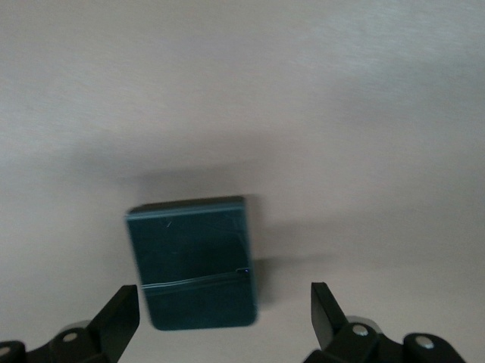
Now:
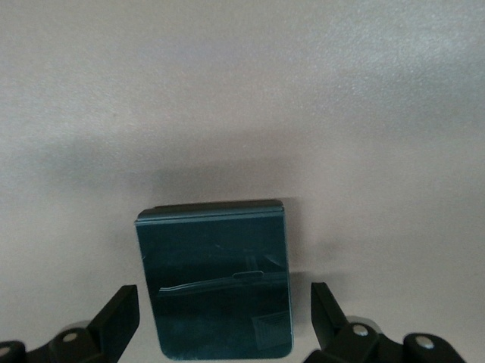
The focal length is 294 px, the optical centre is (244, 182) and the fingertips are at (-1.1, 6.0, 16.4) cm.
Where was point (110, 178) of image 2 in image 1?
[104, 182]
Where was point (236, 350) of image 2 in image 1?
[213, 320]
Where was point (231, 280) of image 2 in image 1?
[206, 264]
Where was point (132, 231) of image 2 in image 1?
[122, 225]
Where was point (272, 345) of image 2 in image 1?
[241, 315]
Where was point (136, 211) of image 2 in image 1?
[125, 209]
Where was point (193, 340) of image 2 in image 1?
[177, 313]
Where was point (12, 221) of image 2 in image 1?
[24, 220]
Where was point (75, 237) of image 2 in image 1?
[75, 232]
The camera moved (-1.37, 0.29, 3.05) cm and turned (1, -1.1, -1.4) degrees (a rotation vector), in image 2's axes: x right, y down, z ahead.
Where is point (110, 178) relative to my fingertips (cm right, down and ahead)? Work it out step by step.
Same point in image 1: (104, 182)
Lens distortion: small
Without the rotation = (104, 182) rotated by (-1, 1.1, 1.4) degrees = (111, 184)
Parallax in y = 184 − 178 = 6 px, too small to triangulate
Depth ≈ 14.6 cm
Right of the camera = (x − centre x) × depth / focal length = (110 − 244) × 14.6 / 294 = -6.7 cm
Down from the camera = (y − centre y) × depth / focal length = (178 − 182) × 14.6 / 294 = -0.2 cm
From the fingertips = (right, down, depth) − fingertips = (-6.7, -0.2, 14.6) − (-1.1, 6.0, 16.4) = (-5.6, -6.2, -1.8) cm
Is that point where the fingertips would close? no
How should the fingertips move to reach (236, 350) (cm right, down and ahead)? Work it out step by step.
Same point in image 1: (213, 320)
Lens distortion: small
Without the rotation = (213, 320) rotated by (-1, 1.1, 1.4) degrees = (215, 325)
Parallax in y = 325 − 350 = -25 px
Pixels from centre = 325 − 182 = 143 px
Depth = (focal length × move down − pixels from centre × move ahead) / parallax = (294 × 0.29 − 143 × 3.05) / (-25) = (85.26 − 436.15) / (-25) = -350.89 / (-25) = 14.0 cm
Right of the camera = (x − centre x) × depth / focal length = (236 − 244) × 14.0 / 294 = -0.4 cm
Down from the camera = (y − centre y) × depth / focal length = (350 − 182) × 14.0 / 294 = 8.0 cm
From the fingertips = (right, down, depth) − fingertips = (-0.4, 8.0, 14.0) − (-1.1, 6.0, 16.4) = (0.7, 2.0, -2.4) cm
Is that point where the fingertips would close? no
